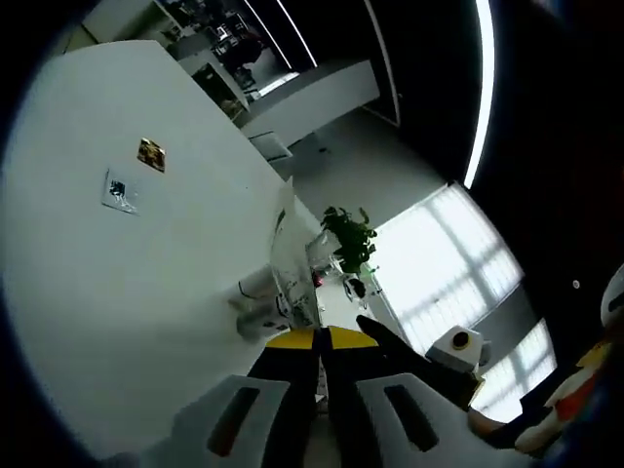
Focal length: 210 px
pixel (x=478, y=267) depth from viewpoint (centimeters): 195
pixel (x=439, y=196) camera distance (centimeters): 251
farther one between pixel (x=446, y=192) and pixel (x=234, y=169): pixel (x=446, y=192)
